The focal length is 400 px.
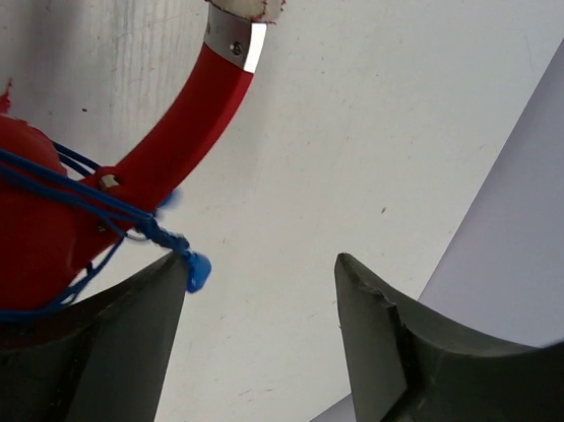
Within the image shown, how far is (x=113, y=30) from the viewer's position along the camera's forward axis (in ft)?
0.50

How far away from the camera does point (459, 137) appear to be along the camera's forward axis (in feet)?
1.30

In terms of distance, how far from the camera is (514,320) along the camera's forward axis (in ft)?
1.69

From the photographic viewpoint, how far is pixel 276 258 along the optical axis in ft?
1.01

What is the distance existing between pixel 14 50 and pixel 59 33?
0.052ft

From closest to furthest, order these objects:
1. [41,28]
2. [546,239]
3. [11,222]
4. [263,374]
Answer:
[11,222]
[41,28]
[263,374]
[546,239]

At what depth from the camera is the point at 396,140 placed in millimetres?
326

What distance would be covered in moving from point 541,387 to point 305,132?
22.0 cm

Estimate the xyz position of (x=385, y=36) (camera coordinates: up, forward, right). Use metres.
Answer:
(0.111, 0.251, 0.065)

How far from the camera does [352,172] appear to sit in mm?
309

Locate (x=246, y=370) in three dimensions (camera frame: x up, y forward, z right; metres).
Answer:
(-0.152, 0.377, -0.034)

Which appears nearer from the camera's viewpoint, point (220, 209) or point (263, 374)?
point (220, 209)

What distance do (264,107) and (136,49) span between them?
3.06 inches

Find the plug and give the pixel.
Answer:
(197, 269)

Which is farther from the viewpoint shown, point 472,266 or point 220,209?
point 472,266

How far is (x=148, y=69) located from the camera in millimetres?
168

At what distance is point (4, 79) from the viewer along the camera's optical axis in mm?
138

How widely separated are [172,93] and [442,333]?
15.4cm
